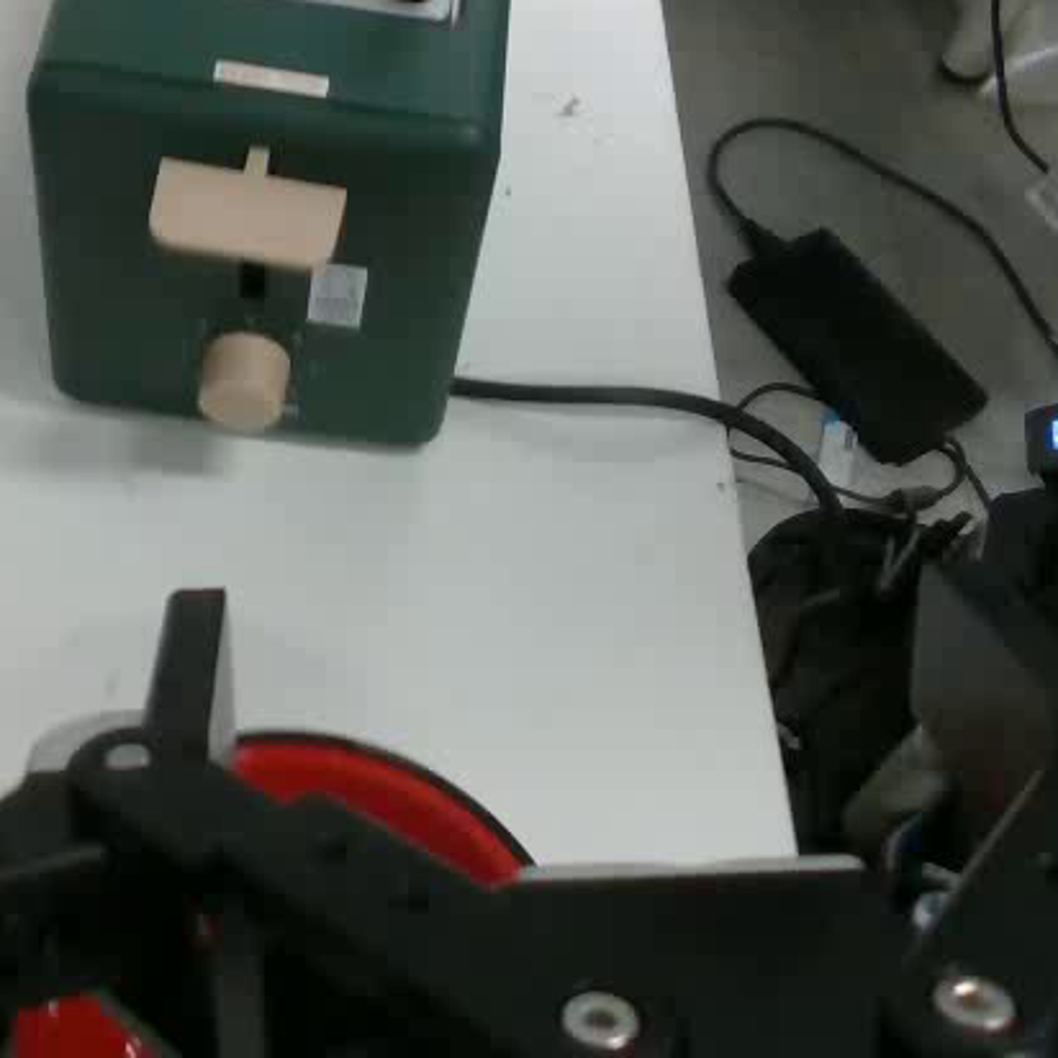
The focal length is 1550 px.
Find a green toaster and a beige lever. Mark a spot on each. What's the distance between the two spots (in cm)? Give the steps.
Green toaster: pixel (268, 139), depth ≈ 40.4 cm
Beige lever: pixel (211, 211), depth ≈ 39.7 cm
Difference in the image plane ≈ 2.4 cm
Depth difference = 40.4 − 39.7 = 0.7 cm
Distance = √(difference in the image plane² + depth difference²) = √(2.4² + 0.7²) = 2.5 cm
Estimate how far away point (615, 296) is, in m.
0.573
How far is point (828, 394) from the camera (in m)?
1.227
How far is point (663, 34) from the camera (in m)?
0.648
